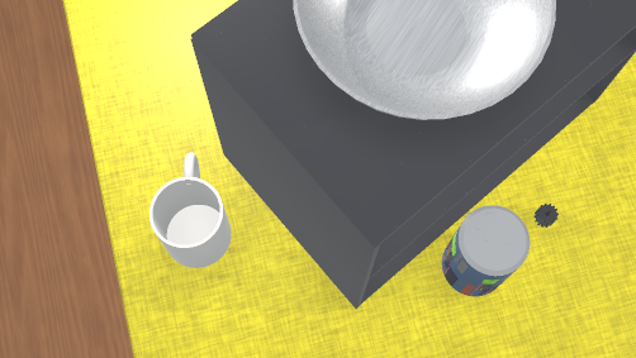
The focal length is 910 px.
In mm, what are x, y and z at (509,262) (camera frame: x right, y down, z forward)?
(174, 76, 827)

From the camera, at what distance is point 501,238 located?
2.735 feet

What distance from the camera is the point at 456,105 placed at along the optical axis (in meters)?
0.66

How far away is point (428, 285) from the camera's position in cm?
94.4

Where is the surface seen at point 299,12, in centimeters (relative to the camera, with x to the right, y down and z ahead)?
(-1.3, -12.1, 65.4)

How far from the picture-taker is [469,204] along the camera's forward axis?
0.96 m

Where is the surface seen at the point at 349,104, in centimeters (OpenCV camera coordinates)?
(2.4, -5.7, 69.3)

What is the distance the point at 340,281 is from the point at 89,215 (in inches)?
35.95

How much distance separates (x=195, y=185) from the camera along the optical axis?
0.89m

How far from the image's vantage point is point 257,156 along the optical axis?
0.81 metres

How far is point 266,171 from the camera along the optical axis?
0.82 metres

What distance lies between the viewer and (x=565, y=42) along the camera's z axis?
709mm

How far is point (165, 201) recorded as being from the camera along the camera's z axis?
903 mm
